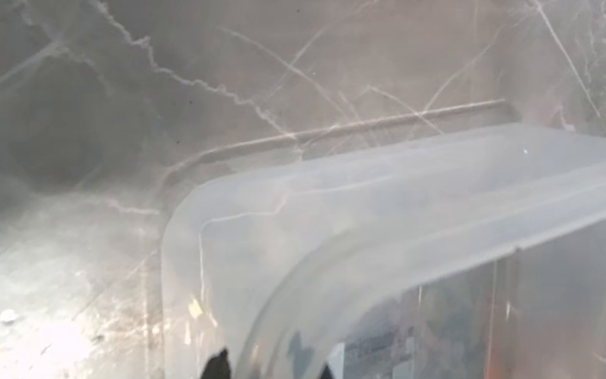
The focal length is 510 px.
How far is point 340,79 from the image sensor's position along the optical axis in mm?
159

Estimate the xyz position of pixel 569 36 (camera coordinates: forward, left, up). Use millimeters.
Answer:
(223, -116, 63)

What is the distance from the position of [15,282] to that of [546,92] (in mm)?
208

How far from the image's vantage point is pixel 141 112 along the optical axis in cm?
12.8

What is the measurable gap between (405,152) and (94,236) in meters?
0.105

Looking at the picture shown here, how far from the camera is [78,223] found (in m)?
0.127

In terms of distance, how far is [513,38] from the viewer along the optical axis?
7.93 inches

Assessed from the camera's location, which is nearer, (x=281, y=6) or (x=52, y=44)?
(x=52, y=44)

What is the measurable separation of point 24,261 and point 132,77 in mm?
48

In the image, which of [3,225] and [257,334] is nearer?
[257,334]

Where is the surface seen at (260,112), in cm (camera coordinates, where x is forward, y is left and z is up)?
(14.7, 1.3, 2.1)

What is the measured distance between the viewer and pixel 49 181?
0.121 metres

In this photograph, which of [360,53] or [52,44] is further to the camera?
[360,53]

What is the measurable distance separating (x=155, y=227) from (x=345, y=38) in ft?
0.253

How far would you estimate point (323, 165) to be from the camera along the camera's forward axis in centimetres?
16.4

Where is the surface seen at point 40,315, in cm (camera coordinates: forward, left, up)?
(12.9, 6.5, -2.8)

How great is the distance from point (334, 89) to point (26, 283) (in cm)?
9.7

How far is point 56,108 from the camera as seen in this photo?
0.116 metres

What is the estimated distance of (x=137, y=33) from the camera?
0.399 feet

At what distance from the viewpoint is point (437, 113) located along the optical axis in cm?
18.7

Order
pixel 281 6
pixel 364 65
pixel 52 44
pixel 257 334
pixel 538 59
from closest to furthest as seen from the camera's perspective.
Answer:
pixel 257 334 → pixel 52 44 → pixel 281 6 → pixel 364 65 → pixel 538 59

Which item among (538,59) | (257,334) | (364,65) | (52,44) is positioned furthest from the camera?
(538,59)

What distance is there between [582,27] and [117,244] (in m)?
0.212
